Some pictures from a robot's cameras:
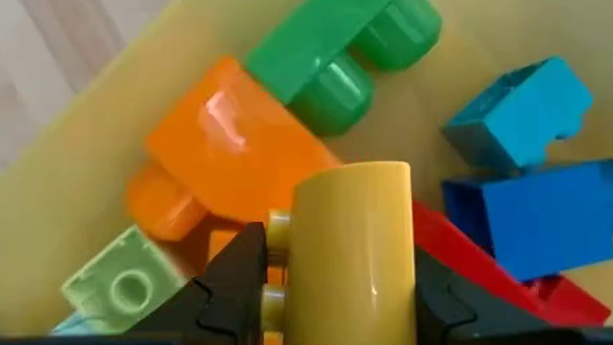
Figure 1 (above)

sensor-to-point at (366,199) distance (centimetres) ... 7.5
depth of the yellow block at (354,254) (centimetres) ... 7.3
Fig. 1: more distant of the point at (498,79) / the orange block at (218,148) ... point at (498,79)
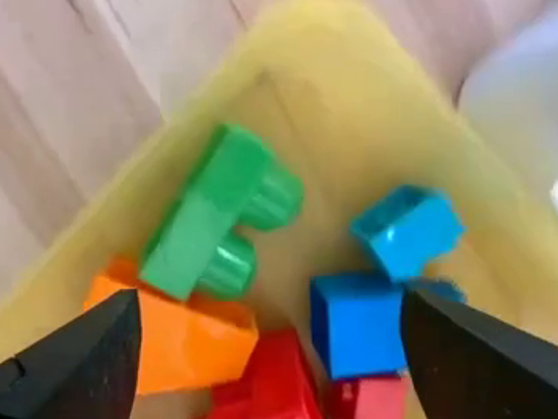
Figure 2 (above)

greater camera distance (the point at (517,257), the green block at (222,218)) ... point at (517,257)
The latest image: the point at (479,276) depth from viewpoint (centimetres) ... 23.4
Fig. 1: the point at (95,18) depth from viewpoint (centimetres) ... 15.8
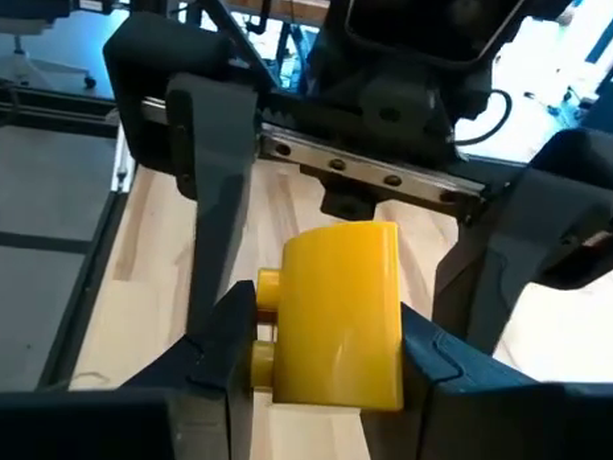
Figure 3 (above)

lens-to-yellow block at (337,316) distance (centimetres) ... 7.3
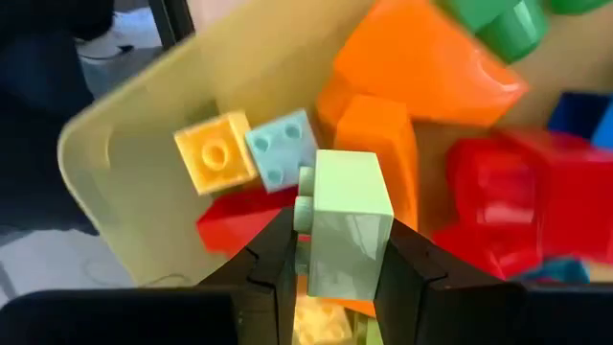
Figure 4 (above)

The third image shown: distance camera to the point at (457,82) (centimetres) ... 14.4
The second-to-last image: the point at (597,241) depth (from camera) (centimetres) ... 15.6
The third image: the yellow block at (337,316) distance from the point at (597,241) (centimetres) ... 12.7
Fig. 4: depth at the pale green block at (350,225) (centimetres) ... 7.6
